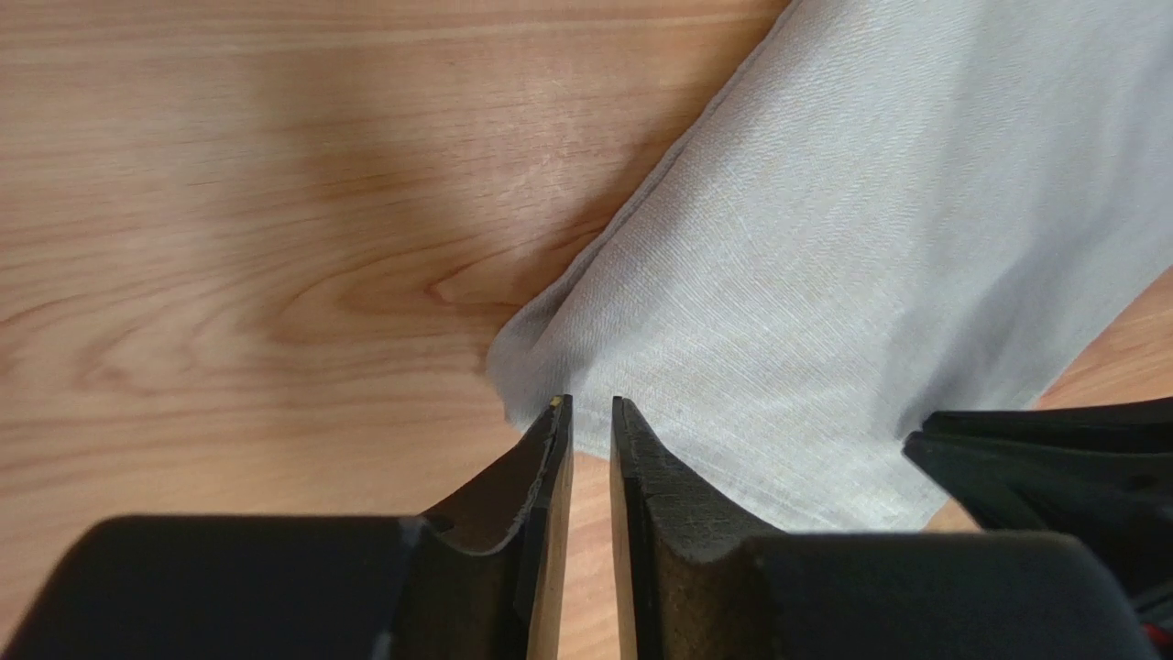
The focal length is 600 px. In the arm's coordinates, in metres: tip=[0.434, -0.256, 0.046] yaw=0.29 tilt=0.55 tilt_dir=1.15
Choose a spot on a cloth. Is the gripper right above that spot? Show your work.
Cloth: at (885, 239)
Spot straight below the gripper: (564, 371)
Gap right in the image ≈ 0.113 m
Gap up in the image ≈ 0.026 m
Image right, in the arm's axes = (cos(yaw), sin(yaw)) = (cos(0.29), sin(0.29)) = (0.958, 0.286)
Image up, in the arm's axes = (-sin(yaw), cos(yaw)) = (-0.286, 0.958)
Move = gap right × image right + gap up × image up = 0.113 × (0.958, 0.286) + 0.026 × (-0.286, 0.958) = (0.101, 0.057) m
Target = tip + move = (0.434, -0.256) + (0.101, 0.057) = (0.535, -0.199) m
Distance to move = √(0.101² + 0.057²) = 0.116 m
Lined up (within 0.02 m)? 0.116 ≥ 0.02, so no
